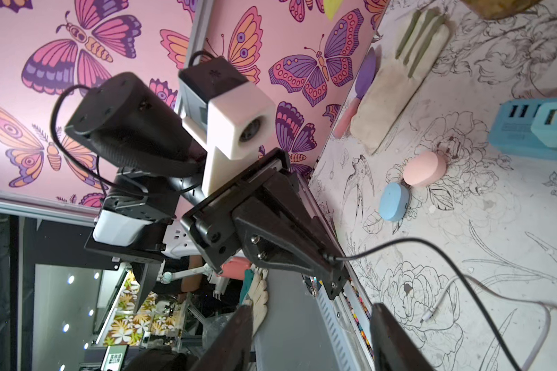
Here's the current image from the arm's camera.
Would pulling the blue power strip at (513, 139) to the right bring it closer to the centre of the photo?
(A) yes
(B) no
B
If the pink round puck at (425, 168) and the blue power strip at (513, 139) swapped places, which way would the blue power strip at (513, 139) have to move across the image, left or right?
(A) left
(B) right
A
